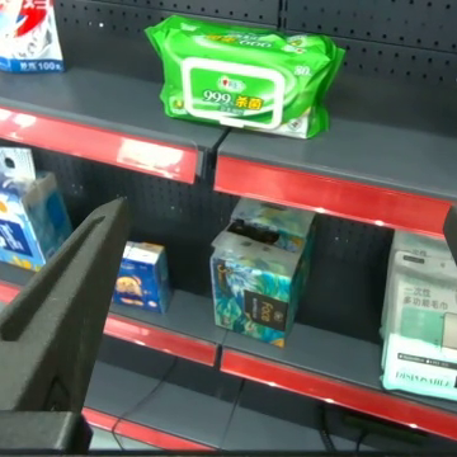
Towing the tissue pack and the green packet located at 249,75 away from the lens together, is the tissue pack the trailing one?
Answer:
No.
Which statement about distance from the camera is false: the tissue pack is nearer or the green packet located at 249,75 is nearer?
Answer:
The tissue pack is nearer.
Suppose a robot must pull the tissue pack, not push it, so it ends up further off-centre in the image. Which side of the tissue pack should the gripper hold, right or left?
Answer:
Left.
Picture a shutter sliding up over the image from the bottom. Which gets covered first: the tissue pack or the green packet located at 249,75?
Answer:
The tissue pack.
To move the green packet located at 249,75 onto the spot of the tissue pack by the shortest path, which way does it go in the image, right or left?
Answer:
Left.
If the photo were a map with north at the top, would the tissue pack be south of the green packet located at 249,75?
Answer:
Yes.
